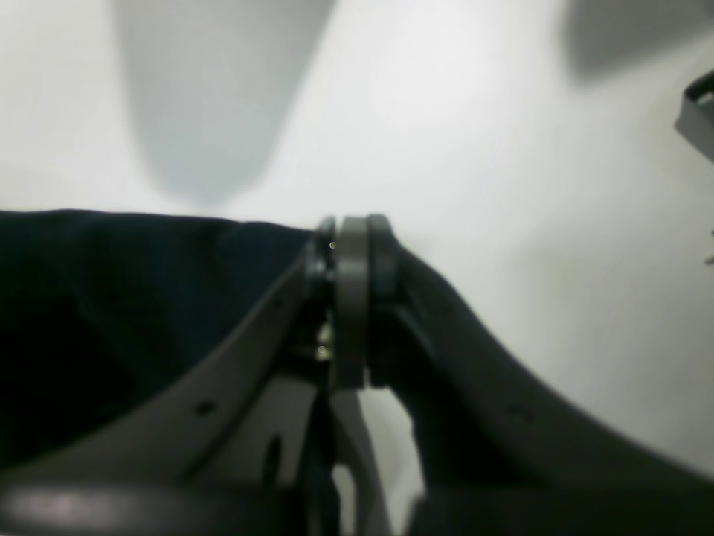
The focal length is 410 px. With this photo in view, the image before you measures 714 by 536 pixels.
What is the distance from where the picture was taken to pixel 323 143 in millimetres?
202

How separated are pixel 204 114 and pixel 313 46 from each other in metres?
0.06

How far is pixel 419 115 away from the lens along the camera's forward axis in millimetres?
200

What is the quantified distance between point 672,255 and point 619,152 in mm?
57

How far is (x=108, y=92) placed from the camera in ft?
0.68

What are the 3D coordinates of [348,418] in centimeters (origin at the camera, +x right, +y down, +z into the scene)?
(-0.4, 7.4, 20.2)

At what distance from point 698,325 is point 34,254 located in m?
0.32

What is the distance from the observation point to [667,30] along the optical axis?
0.19 meters

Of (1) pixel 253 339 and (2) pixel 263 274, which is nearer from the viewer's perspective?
(1) pixel 253 339

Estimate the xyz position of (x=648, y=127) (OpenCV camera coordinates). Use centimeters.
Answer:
(14.1, -6.8, 19.4)

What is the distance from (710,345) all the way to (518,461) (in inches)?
8.38

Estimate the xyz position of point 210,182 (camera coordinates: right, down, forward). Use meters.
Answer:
(-0.073, -0.043, 0.206)

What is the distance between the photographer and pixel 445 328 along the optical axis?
0.249ft

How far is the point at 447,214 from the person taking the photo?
0.20 metres

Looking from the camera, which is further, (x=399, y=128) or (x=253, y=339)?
(x=399, y=128)

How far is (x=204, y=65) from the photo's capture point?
0.669 feet

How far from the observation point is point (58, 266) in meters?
0.18

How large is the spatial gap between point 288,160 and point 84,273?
10.7 cm

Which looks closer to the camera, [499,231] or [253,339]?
[253,339]

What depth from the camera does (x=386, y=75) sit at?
200 mm

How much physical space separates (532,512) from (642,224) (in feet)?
0.68
